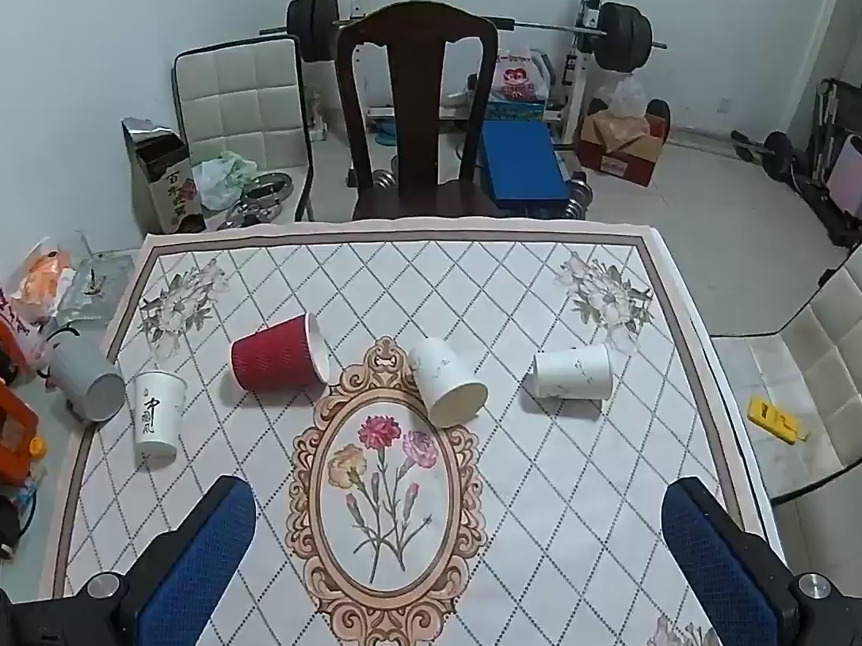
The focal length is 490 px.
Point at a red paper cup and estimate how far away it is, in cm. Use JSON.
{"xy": [287, 355], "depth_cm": 52.8}
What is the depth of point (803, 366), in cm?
97.2
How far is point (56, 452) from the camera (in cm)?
49.6
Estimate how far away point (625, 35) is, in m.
1.621
